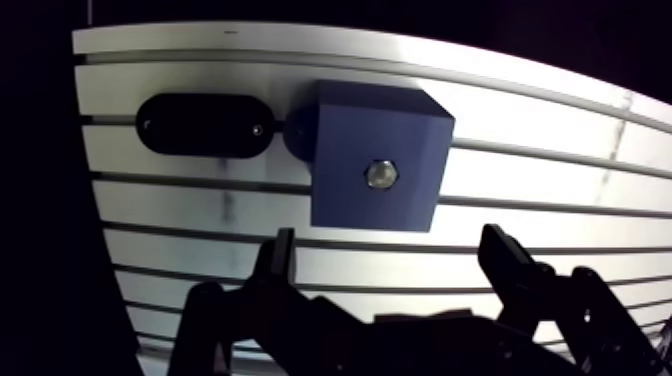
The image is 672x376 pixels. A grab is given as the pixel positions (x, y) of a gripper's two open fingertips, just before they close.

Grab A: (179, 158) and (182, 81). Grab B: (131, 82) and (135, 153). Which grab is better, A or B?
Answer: A

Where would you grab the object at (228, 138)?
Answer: [[201, 169], [206, 72]]

